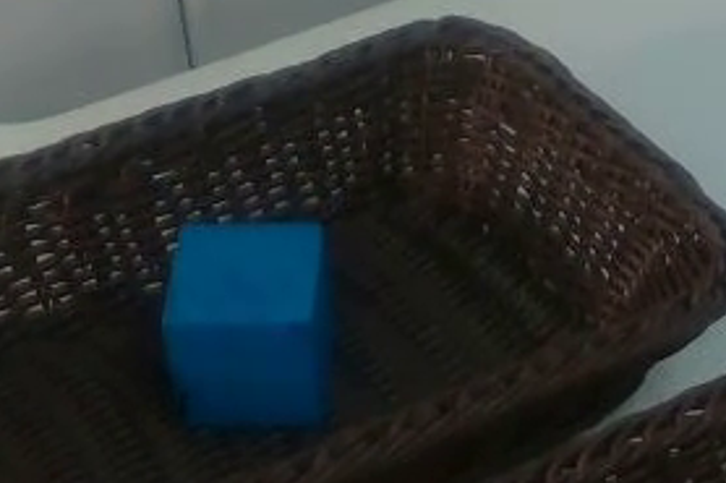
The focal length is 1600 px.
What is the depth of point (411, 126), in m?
0.63
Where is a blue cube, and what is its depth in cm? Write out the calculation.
Position in the image: (249, 325)
Edge pixels: (244, 222), (251, 428)
Apparent span = sqrt((251 - 244)^2 + (428 - 222)^2) = 206 px
Real span: about 7.0 cm
Depth = focal length * real span / apparent span = 1600 * 7.0 / 206 = 54.4 cm
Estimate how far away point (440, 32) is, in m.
0.62
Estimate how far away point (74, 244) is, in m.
0.58
